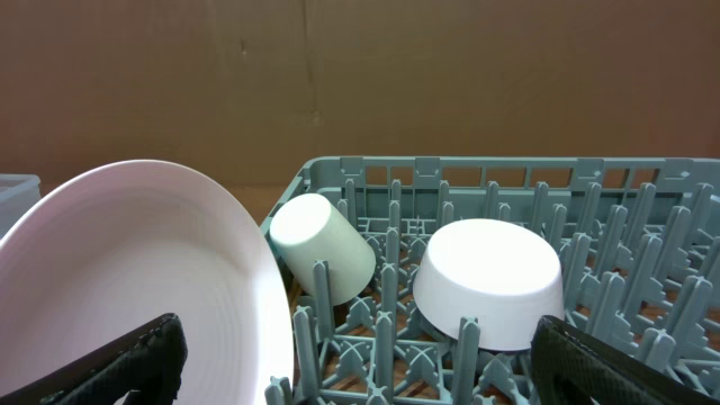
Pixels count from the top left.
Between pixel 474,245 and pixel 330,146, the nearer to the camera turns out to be pixel 474,245.
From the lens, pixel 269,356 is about 10 inches away.
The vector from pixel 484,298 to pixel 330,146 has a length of 17 inches.
